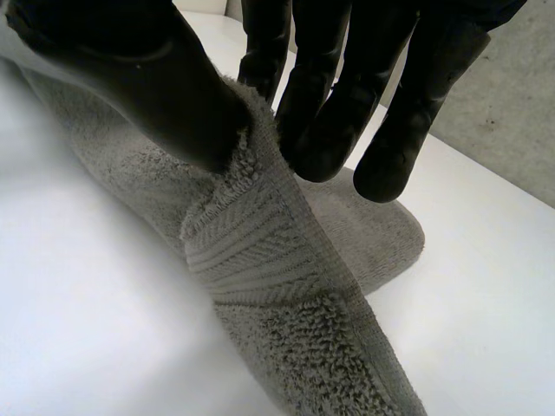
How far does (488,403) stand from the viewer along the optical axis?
0.260 metres

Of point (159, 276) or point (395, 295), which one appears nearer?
point (159, 276)

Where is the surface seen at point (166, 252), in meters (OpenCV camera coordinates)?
(-0.085, 0.037, 0.266)

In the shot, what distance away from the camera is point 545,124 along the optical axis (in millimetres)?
593

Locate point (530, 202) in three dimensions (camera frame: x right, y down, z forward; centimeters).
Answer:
(45.4, -0.5, 60.0)

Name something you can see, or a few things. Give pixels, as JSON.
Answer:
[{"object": "towel", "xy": [286, 304]}]

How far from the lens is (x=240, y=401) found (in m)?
0.205

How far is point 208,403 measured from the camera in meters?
0.199

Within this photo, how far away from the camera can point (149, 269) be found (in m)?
0.252

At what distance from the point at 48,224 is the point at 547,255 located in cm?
59.5

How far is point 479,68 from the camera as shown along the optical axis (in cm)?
63.5

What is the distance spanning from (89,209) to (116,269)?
0.216ft

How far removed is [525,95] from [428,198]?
30.7 centimetres

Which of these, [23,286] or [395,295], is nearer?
[23,286]

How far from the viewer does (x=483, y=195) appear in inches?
22.15

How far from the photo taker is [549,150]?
1.971 feet

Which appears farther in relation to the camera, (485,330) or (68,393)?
(485,330)

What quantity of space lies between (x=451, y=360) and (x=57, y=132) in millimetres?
419
